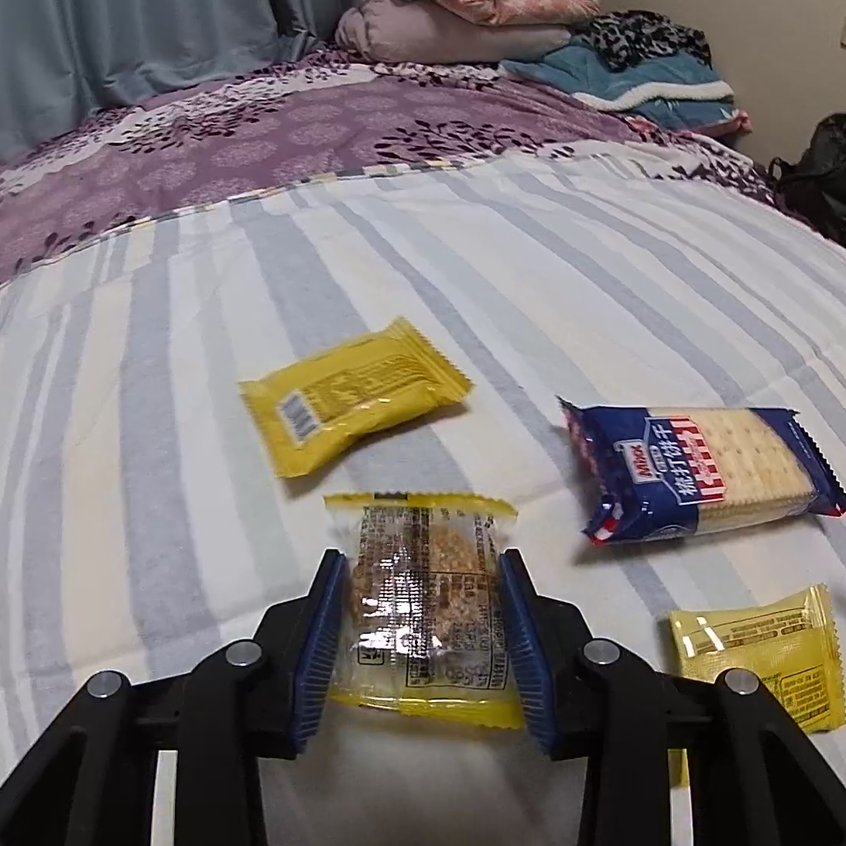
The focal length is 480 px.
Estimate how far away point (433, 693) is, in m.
0.103
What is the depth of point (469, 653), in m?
0.105
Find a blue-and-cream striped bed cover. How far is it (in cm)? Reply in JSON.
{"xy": [42, 494], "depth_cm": 15.4}
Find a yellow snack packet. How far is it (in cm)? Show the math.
Position in the image: (374, 382)
Endpoints: (262, 433), (442, 355)
Size in the image = √((442 - 262)² + (433 - 355)²) = 196 px
Physical size ≈ 7.4 cm
Depth = focal length × physical size / size in the image = 480 × 7.4 / 196 = 18.1 cm
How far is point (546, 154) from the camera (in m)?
0.586
